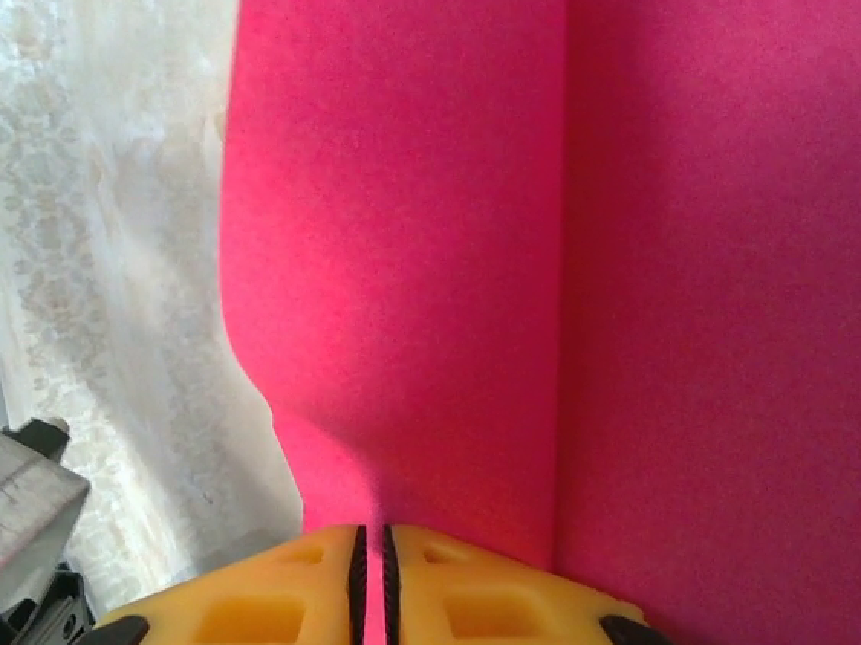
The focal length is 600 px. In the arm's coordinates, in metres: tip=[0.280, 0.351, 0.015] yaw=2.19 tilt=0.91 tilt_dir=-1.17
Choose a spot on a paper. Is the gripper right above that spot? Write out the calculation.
Paper: pixel (494, 230)
Where the gripper would land: (413, 534)
Offset right in the picture ≈ 0.014 m
Offset up in the picture ≈ 0.051 m
Picture right, in the arm's axes = (cos(yaw), sin(yaw)) = (cos(2.19), sin(2.19)) = (-0.580, 0.814)
Picture up, in the arm's axes = (-sin(yaw), cos(yaw)) = (-0.814, -0.580)
Move = offset right × picture right + offset up × picture up = 0.014 × (-0.580, 0.814) + 0.051 × (-0.814, -0.580) = (-0.050, -0.018) m
New position = tip + move = (0.280, 0.351) + (-0.050, -0.018) = (0.230, 0.333) m
Length of the move = √((-0.050)² + (-0.018)²) = 0.053 m
Lined up (within 0.02 m)? 0.053 ≥ 0.02, so no
